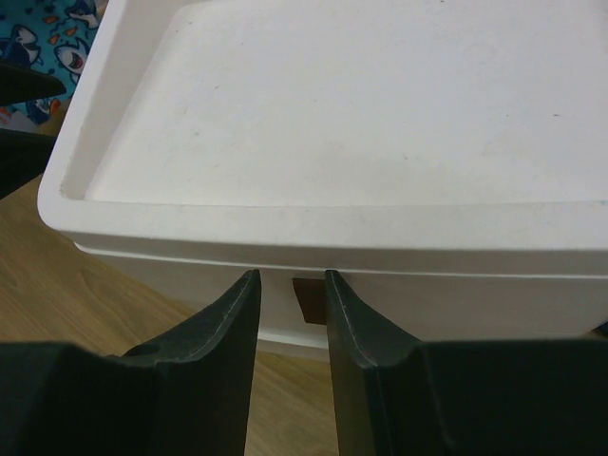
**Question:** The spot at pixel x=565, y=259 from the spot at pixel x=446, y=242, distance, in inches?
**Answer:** approximately 1.4 inches

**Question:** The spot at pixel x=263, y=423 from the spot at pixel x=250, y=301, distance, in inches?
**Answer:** approximately 10.6 inches

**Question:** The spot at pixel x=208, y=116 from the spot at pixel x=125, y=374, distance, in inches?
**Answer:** approximately 6.6 inches

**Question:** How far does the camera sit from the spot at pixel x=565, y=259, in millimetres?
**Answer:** approximately 110 millimetres

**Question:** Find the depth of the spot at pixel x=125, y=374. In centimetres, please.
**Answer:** approximately 4.3 centimetres

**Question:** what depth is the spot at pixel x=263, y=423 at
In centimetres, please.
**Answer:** approximately 34.0 centimetres

